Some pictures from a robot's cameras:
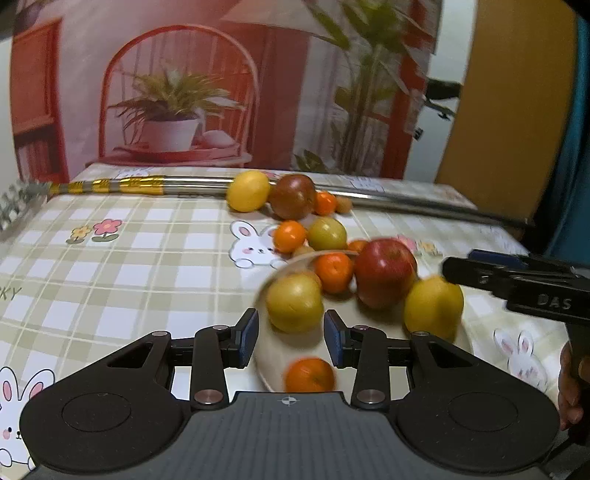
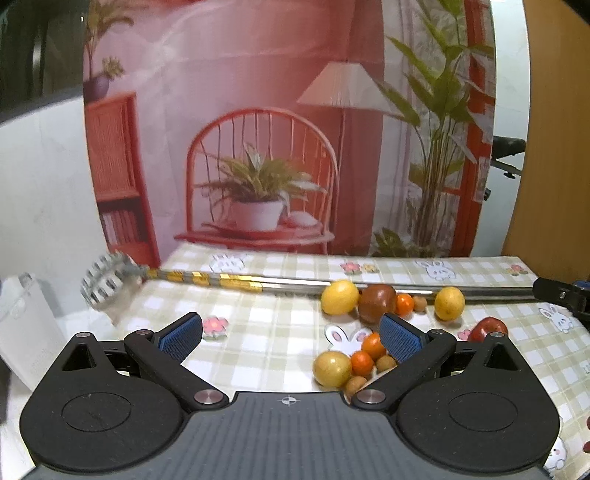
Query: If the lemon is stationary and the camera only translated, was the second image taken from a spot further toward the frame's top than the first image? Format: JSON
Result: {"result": "yes"}
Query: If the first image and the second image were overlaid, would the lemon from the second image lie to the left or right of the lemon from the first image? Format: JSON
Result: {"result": "right"}
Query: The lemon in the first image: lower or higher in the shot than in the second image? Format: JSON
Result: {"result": "higher"}
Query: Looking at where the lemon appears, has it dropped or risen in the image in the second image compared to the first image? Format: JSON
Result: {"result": "dropped"}
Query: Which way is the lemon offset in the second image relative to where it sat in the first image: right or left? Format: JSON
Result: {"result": "right"}
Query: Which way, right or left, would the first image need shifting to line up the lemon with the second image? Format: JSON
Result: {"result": "right"}
